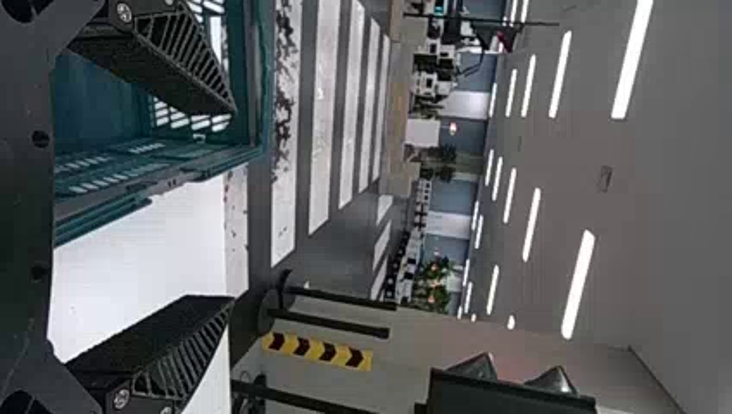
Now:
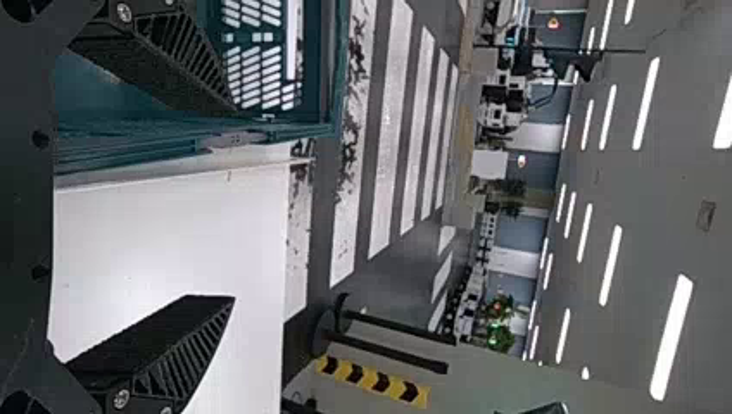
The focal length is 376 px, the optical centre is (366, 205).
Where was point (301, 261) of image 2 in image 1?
[239, 243]
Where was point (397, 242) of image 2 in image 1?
[337, 215]
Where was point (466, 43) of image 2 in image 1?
[397, 12]
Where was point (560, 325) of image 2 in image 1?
[490, 280]
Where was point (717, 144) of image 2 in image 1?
[615, 114]
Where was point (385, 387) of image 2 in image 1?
[332, 356]
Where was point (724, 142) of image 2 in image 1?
[620, 112]
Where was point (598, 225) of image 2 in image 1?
[520, 188]
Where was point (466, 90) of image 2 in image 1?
[398, 60]
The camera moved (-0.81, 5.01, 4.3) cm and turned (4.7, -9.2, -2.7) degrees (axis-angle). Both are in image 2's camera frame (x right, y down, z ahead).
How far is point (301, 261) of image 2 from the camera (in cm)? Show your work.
Match in image 1: (239, 243)
Lens distortion: small
With the camera's turn undone = (239, 243) rotated by (-4.7, 9.2, 2.7) degrees = (300, 268)
Disparity in y = 268 − 261 = 7 px, too small to triangulate
Depth by eye ≈ 222.0 cm
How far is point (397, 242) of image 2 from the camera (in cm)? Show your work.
Match in image 1: (337, 215)
Lens distortion: small
With the camera's turn undone = (337, 215) rotated by (-4.7, 9.2, 2.7) degrees = (396, 246)
Disparity in y = 246 − 242 = 4 px, too small to triangulate
Depth by eye ≈ 418.6 cm
